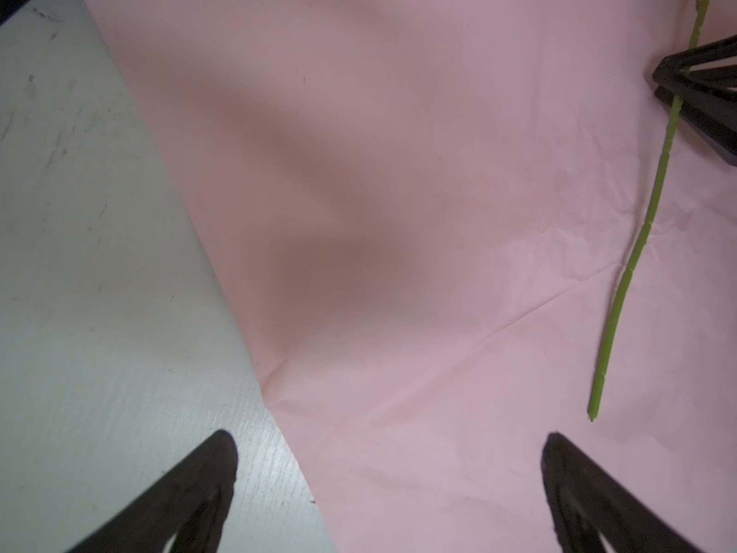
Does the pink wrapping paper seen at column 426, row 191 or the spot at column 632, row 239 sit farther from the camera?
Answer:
spot at column 632, row 239
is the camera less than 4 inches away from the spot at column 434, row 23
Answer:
no
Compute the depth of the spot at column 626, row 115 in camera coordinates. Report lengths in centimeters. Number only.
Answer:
22.3
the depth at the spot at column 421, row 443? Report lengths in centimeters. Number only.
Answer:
18.9
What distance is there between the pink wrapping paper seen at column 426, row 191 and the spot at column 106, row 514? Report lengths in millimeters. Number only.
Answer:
230
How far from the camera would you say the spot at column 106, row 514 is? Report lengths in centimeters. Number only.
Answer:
15.9
